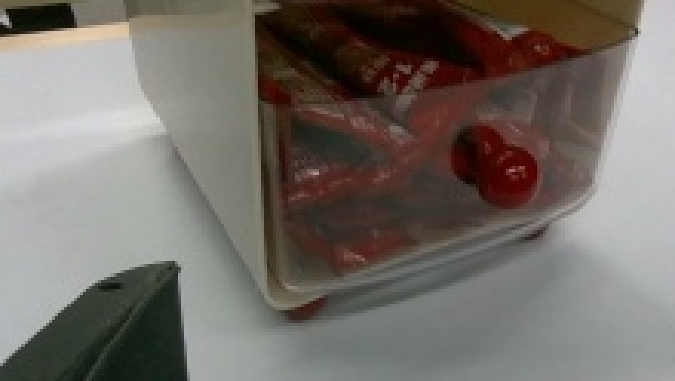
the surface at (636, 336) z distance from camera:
0.203 m
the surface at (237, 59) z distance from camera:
0.160 m
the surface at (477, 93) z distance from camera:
0.180 m
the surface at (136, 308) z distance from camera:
0.085 m
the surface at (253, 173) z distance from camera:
0.169 m
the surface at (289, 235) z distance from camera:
0.179 m
